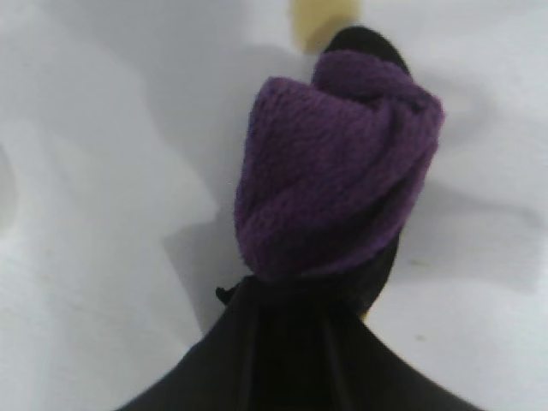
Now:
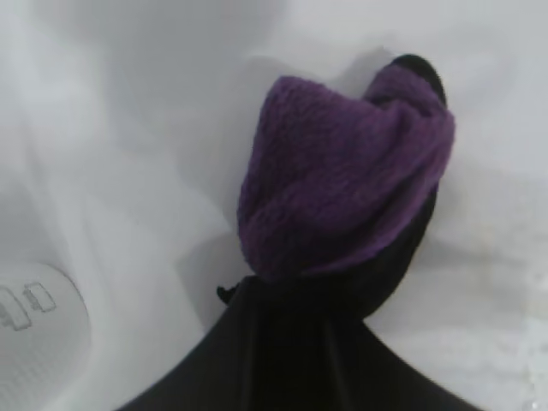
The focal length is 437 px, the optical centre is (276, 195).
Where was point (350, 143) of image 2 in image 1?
moved
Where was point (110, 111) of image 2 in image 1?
out of view
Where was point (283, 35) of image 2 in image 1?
out of view
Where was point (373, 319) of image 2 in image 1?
hidden
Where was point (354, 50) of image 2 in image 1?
out of view
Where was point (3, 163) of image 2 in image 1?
out of view
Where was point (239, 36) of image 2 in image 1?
out of view
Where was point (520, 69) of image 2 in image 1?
out of view
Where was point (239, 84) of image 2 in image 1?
out of view
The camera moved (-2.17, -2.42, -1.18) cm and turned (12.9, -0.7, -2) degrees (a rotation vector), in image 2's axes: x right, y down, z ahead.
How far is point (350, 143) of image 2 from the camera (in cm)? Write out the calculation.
In image 1: it moved, so can't triangulate
Depth ≈ 11.2 cm
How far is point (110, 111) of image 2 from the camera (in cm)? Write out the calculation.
In image 1: out of view, so can't triangulate
Depth ≈ 16.7 cm
